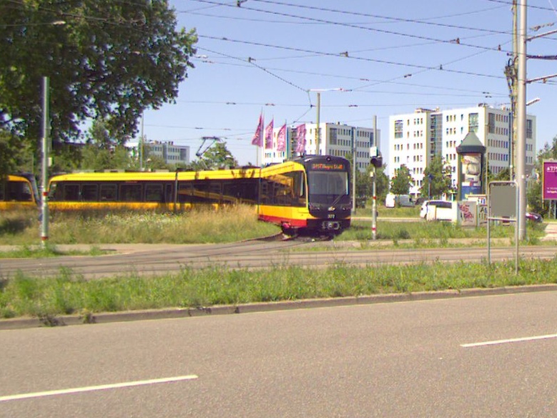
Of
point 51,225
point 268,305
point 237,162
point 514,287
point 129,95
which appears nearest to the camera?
point 268,305

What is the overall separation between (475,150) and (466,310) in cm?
2963

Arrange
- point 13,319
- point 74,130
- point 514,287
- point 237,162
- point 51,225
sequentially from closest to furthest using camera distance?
point 13,319 < point 514,287 < point 51,225 < point 74,130 < point 237,162

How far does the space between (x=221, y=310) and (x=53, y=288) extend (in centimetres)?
218

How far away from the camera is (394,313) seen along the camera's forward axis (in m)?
9.36

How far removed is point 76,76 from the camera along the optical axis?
37087 mm

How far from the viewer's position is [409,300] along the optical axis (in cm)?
1064

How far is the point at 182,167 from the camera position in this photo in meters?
50.6

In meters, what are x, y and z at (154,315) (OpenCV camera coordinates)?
(-1.58, 1.33, 9.55)

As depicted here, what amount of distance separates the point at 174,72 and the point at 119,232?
59.5ft

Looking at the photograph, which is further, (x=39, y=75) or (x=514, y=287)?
(x=39, y=75)

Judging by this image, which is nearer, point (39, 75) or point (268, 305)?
point (268, 305)

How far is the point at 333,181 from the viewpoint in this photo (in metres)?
34.3

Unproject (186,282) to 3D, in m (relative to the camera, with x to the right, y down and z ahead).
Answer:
(-1.35, 1.07, 11.05)

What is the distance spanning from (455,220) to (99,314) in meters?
23.0

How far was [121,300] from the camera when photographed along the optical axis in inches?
391

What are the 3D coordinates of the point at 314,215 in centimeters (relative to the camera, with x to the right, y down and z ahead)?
(167, 30, 3124)

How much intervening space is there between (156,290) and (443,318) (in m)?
4.12

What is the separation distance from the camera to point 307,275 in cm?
1185

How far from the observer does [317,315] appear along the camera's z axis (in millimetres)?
9236

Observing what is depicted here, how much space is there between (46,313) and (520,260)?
9683 mm

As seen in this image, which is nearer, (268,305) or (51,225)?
(268,305)

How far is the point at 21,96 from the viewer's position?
3772cm
